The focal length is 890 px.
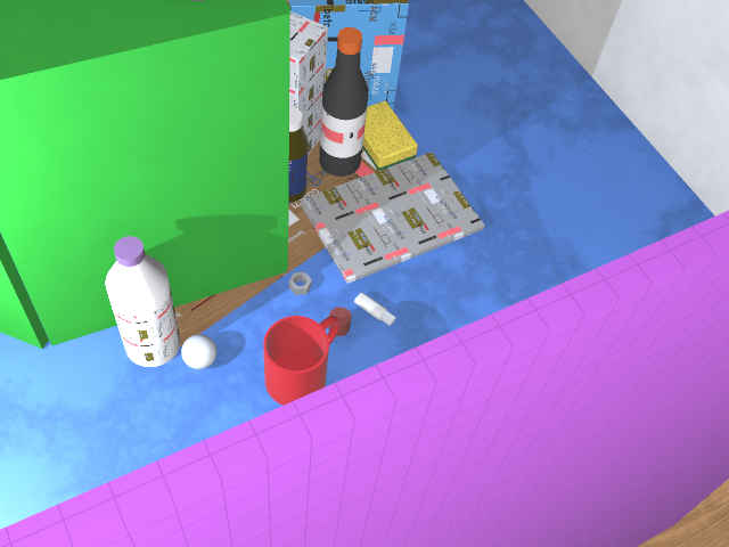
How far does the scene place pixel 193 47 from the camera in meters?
0.790

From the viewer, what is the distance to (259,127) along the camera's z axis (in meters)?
0.910

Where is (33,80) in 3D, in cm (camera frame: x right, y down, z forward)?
(-27.9, -16.3, 74.7)

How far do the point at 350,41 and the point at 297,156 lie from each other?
0.164 metres

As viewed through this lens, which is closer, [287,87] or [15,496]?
[287,87]

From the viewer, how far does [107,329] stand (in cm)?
109.2

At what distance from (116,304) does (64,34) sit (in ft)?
1.007

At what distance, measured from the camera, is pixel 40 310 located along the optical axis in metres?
1.007

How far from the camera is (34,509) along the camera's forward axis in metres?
0.964

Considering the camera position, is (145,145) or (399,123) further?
(399,123)

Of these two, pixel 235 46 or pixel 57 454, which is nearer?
pixel 235 46

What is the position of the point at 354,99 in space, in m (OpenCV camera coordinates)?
(-0.012, -0.222, 1.135)

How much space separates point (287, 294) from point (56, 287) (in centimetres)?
28.9

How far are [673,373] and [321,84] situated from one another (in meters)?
0.695

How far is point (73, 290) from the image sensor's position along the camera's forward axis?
100.1cm

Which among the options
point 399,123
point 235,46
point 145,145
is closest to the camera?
point 235,46

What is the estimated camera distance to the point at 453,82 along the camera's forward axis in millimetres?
1374

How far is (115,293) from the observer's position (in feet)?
3.109

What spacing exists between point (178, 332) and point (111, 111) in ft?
1.107

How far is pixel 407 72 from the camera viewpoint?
1.379 meters

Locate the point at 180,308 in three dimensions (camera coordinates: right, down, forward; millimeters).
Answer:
(-232, 44, 1116)

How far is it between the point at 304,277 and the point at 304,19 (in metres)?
0.327

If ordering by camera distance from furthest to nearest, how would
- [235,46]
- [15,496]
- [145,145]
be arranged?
[15,496]
[145,145]
[235,46]
